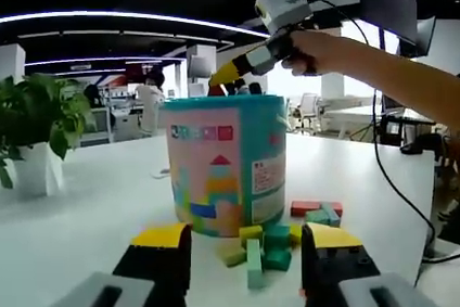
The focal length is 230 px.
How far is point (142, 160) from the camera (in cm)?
73.6
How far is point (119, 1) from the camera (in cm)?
329.8
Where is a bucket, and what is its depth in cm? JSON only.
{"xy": [227, 140], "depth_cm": 29.1}
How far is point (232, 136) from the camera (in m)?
0.290
